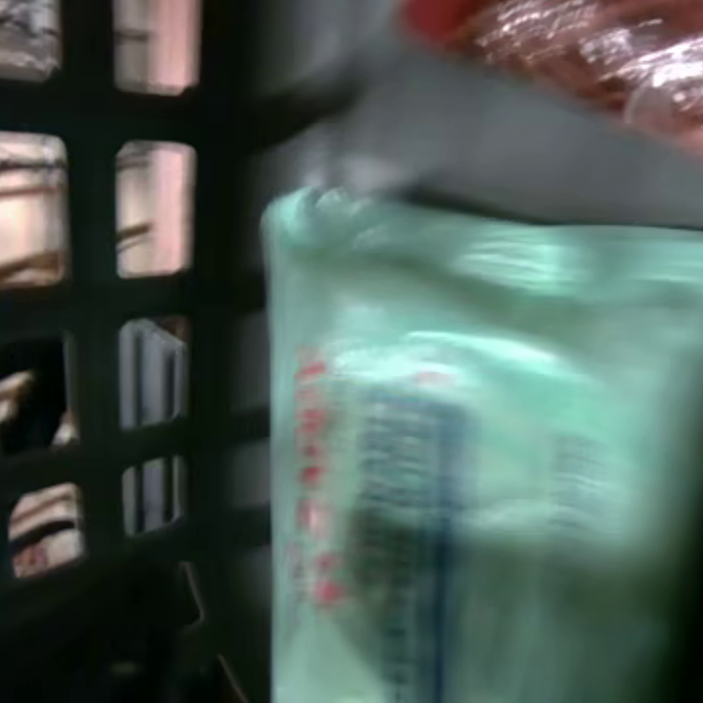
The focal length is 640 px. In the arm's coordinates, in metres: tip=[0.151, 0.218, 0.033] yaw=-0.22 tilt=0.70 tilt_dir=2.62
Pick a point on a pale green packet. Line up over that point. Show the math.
Pale green packet: pixel (504, 357)
Where the gripper would land: (416, 576)
Error right in the image ≈ 0.014 m
Error up in the image ≈ 0.036 m
Image right, in the arm's axes = (cos(yaw), sin(yaw)) = (cos(-0.22), sin(-0.22)) = (0.976, -0.218)
Image up, in the arm's axes = (-sin(yaw), cos(yaw)) = (0.218, 0.976)
Move = error right * image right + error up * image up = 0.014 * (0.976, -0.218) + 0.036 * (0.218, 0.976) = (0.022, 0.032) m
Target = tip + move = (0.151, 0.218) + (0.022, 0.032) = (0.173, 0.250) m
Length of the move = sqrt(0.022^2 + 0.032^2) = 0.039 m
Already lined up (within 0.02 m)? 0.039 >= 0.02, so no
